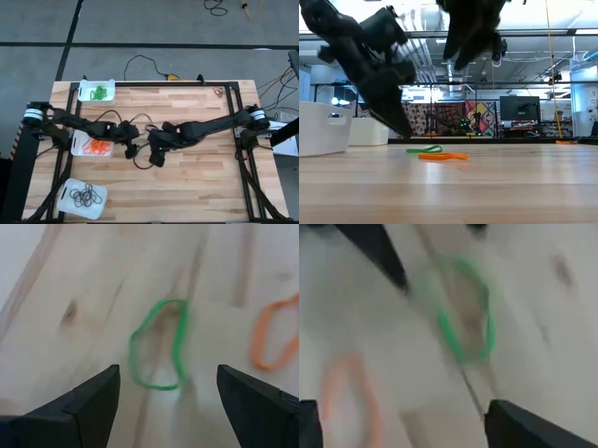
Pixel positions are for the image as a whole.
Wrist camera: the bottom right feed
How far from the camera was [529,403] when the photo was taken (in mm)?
261

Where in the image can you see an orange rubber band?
(352,420)

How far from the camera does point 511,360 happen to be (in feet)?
0.872

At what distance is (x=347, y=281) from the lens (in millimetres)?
263

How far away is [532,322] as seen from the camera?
27.2 centimetres

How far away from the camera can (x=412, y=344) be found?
26.0 cm

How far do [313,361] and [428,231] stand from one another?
110 mm

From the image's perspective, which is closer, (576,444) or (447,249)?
(576,444)

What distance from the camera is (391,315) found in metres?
0.262

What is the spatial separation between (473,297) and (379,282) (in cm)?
5.8

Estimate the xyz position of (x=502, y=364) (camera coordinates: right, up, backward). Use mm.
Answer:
(31, -17, -264)

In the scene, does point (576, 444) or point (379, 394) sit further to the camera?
point (379, 394)

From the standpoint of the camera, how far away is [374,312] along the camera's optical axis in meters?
0.261

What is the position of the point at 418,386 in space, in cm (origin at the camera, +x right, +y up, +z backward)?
(-1.9, -3.0, -25.5)

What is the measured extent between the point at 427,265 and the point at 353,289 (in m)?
0.049

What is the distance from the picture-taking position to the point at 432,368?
0.259 metres

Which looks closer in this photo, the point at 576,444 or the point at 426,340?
the point at 576,444
